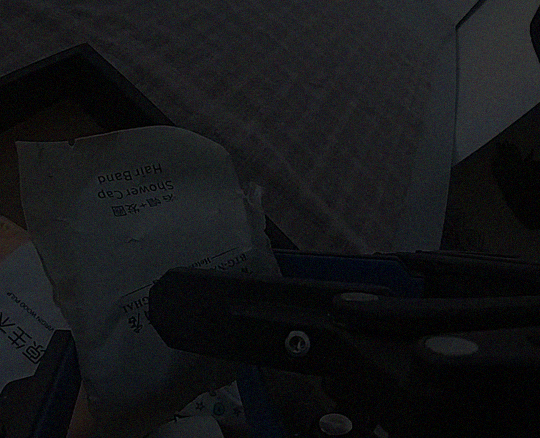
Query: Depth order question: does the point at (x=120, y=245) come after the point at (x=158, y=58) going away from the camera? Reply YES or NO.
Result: NO.
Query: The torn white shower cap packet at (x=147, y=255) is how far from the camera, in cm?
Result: 11.3
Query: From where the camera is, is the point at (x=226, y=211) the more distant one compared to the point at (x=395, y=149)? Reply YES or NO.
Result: NO.
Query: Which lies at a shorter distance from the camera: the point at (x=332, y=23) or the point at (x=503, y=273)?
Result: point at (x=503, y=273)
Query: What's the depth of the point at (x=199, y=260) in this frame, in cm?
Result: 11.9
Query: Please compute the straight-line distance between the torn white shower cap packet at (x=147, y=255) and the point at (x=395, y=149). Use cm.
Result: 50.1
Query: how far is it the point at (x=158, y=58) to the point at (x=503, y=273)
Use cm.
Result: 38.1
